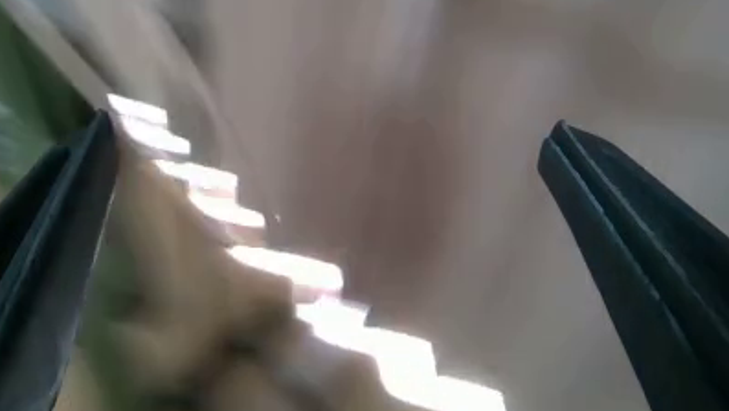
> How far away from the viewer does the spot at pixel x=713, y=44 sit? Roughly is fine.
approximately 20in
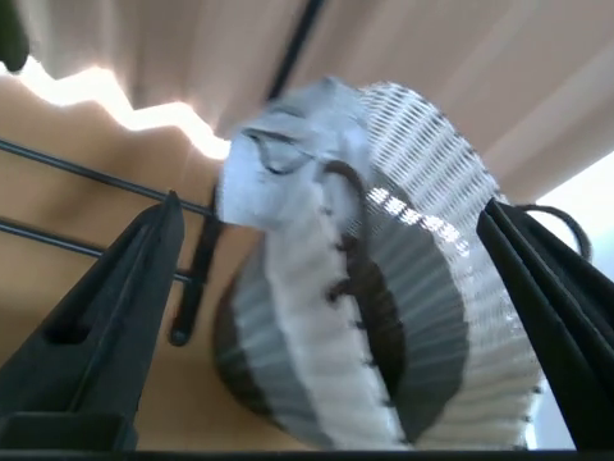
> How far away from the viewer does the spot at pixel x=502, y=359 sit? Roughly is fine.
approximately 20in
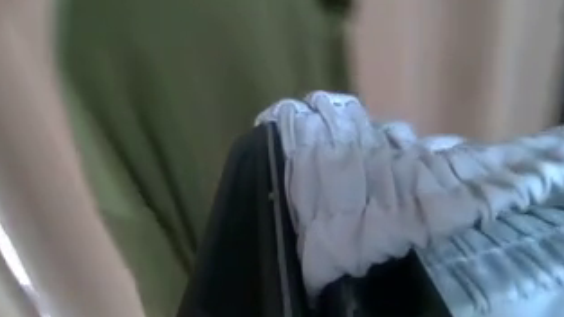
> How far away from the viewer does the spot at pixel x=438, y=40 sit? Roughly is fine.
approximately 30in
